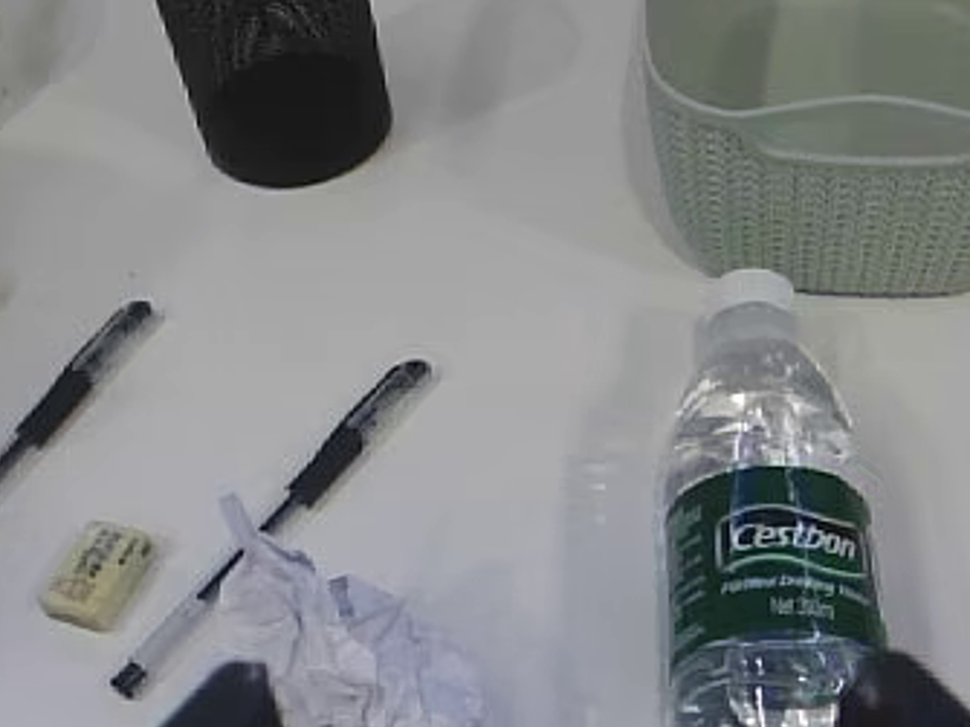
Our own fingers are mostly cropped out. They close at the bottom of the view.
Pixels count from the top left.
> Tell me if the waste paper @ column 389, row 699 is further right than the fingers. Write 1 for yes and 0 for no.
0
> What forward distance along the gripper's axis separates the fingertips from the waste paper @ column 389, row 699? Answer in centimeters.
20.3 centimeters or so.
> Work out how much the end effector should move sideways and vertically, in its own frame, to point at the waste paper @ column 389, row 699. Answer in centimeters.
Move 3.8 centimeters to the left and 14.8 centimeters down.
